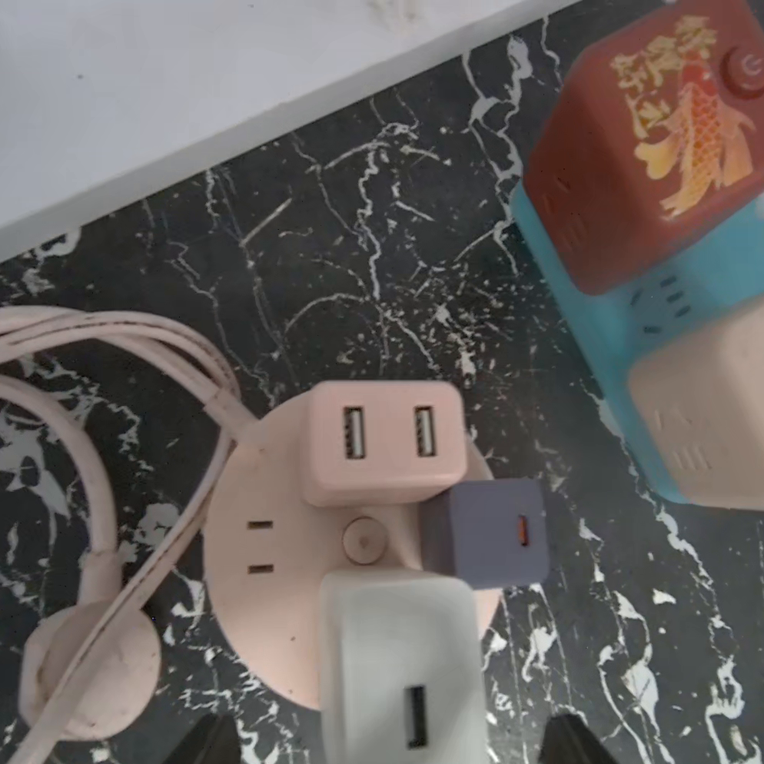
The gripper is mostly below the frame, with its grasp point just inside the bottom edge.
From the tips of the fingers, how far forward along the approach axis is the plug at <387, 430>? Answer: Still 4.9 cm.
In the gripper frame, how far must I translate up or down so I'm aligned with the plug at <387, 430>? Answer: A correction of 3.7 cm up.
